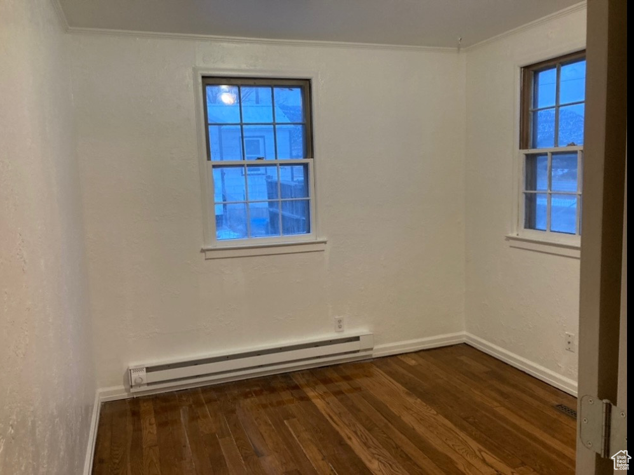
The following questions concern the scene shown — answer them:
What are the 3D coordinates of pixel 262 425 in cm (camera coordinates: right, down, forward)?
(-33, 115, 303)

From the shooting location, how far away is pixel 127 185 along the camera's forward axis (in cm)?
338

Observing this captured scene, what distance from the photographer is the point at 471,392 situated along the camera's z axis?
11.2 feet

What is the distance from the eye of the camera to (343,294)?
13.0 ft

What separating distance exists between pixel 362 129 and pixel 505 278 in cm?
160

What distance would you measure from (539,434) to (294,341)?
5.86ft

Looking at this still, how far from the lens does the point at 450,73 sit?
13.3 feet

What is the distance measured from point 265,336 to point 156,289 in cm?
88

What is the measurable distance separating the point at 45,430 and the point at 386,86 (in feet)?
10.7

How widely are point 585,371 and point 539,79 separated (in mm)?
3182

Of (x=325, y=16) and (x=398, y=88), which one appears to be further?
(x=398, y=88)

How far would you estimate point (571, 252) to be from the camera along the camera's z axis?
322 cm

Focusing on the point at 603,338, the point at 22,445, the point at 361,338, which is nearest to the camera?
the point at 603,338

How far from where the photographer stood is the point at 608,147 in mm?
766

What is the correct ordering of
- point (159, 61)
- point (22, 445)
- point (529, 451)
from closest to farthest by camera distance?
point (22, 445) < point (529, 451) < point (159, 61)

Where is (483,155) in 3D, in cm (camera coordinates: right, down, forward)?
(132, -65, 396)

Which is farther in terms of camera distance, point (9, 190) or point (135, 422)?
point (135, 422)

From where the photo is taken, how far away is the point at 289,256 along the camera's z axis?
380 cm

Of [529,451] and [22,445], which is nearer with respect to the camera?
[22,445]

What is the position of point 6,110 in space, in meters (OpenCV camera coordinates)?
(-0.83, -0.34, 1.33)

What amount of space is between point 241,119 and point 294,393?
2008 mm

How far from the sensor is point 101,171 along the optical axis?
331 cm

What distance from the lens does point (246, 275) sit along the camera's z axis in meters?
3.71
